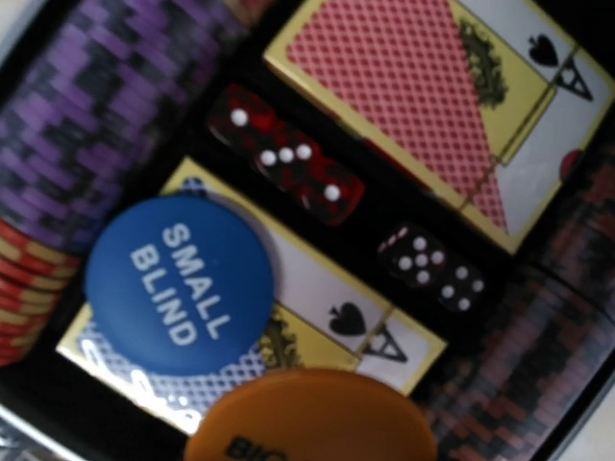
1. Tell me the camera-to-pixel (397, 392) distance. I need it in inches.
Roughly 3.3 inches.
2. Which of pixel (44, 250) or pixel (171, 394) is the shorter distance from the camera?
Pixel (44, 250).
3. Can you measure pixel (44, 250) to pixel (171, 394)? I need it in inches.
Roughly 2.0 inches.
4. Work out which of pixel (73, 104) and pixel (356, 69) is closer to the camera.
Pixel (73, 104).
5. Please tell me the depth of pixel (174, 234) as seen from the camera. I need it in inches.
Roughly 4.8 inches.
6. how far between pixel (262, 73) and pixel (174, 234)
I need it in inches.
Roughly 1.9 inches.
